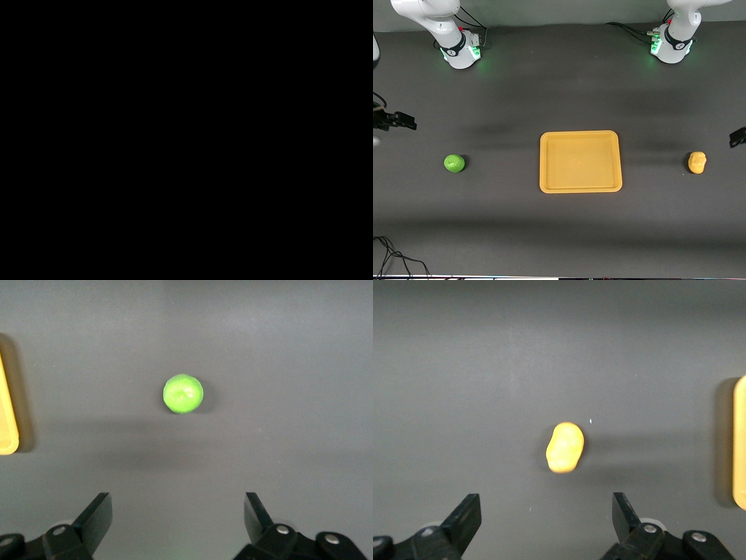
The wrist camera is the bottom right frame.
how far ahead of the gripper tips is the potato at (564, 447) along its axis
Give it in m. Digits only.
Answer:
0.234
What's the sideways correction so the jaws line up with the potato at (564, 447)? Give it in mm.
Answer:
right: 16
